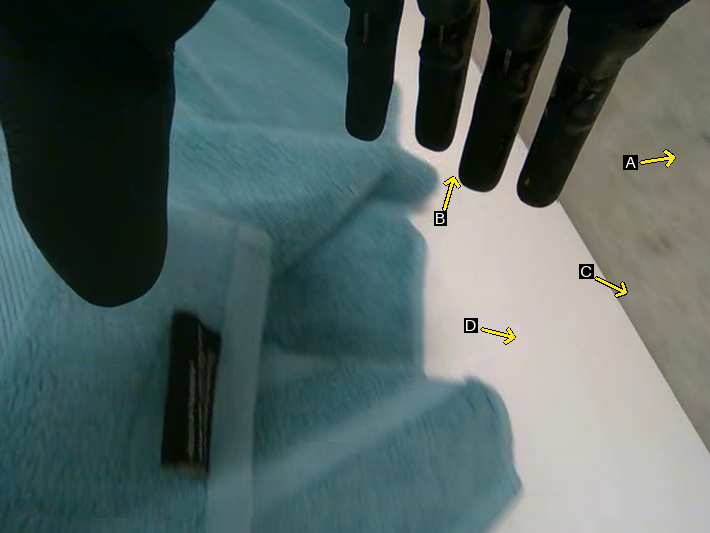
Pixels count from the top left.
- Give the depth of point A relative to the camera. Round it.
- The depth is 0.53 meters.
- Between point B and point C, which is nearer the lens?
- Point B, by the look of it.
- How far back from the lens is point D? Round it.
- 0.41 meters from the camera.
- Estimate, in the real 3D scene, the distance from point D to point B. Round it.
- The distance is about 0.17 meters.
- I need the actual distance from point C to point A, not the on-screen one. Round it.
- About 0.17 meters.
